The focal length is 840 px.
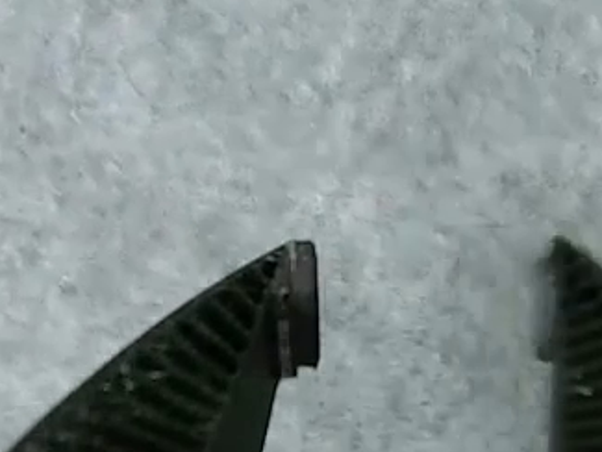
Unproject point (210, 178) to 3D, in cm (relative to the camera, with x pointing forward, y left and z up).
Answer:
(19.5, 2.1, 1.1)

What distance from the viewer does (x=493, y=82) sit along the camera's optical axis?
0.19 meters

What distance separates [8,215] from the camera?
0.648 ft

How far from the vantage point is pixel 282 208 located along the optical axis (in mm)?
195

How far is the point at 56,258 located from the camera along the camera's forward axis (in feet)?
0.65

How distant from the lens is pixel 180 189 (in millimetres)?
196

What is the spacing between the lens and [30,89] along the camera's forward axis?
0.20 m

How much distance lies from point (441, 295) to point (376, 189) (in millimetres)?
28

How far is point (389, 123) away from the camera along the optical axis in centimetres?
19.3

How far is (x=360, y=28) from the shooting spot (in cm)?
19.3

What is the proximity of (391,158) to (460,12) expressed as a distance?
38 mm

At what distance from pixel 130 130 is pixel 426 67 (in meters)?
0.07

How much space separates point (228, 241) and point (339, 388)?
1.63 inches

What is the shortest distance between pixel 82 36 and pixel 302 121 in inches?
2.17

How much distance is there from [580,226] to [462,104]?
0.128ft

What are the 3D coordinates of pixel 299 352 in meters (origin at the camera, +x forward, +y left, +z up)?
(0.125, 0.000, -0.018)

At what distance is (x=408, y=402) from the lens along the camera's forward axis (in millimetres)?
195

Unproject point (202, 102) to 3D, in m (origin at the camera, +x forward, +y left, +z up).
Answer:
(0.195, 0.023, 0.029)
